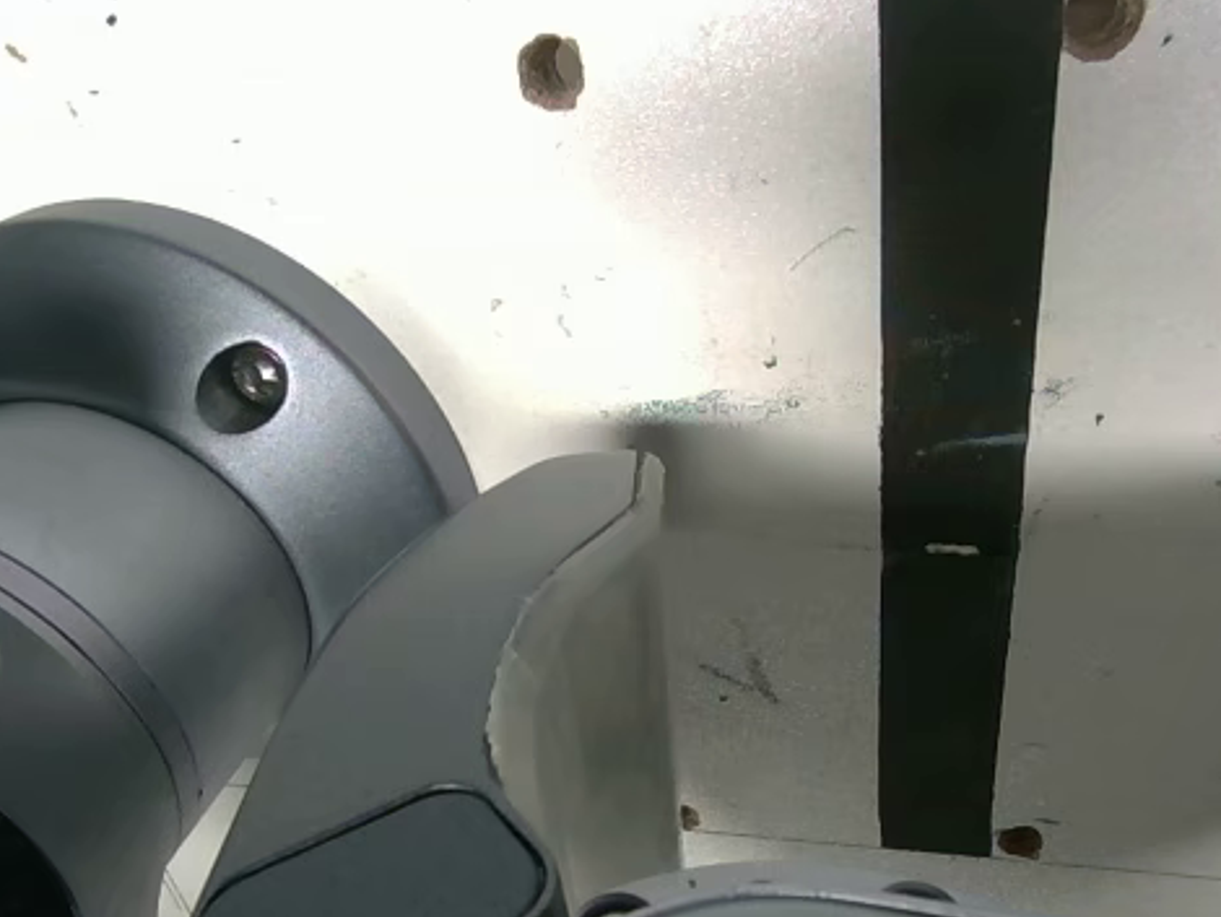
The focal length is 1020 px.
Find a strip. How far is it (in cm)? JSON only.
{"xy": [967, 323], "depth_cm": 13.3}
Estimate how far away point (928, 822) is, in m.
0.186
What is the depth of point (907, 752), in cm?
17.8
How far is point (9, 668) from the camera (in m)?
0.106
